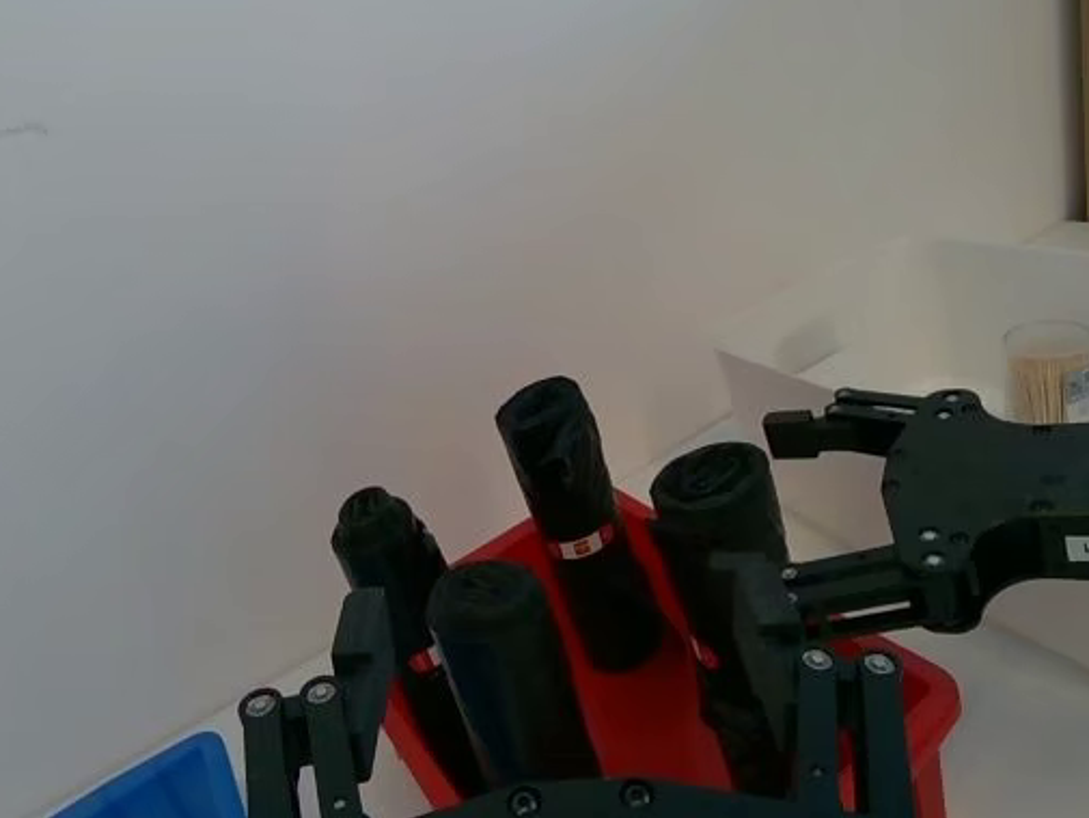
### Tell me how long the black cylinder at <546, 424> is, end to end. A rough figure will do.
It measures roughly 16 centimetres.

